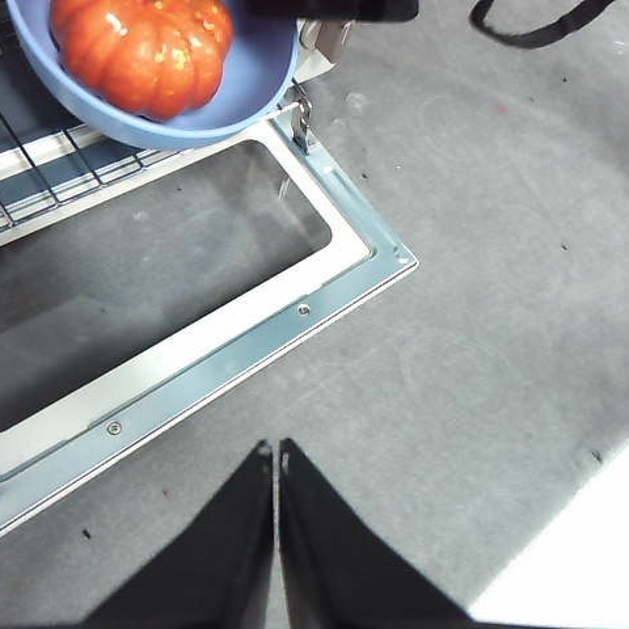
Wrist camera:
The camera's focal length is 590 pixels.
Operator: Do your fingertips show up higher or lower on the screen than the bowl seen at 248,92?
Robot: lower
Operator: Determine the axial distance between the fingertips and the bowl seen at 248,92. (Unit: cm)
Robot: 22.8 cm
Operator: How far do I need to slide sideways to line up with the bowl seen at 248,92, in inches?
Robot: left 0.6 in
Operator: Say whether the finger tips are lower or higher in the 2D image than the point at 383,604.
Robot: higher
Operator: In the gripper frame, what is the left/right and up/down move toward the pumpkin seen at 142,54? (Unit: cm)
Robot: left 6.2 cm, up 8.7 cm
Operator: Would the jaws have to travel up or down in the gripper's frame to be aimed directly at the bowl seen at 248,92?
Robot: up
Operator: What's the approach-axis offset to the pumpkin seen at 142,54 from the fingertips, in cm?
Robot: 18.7 cm
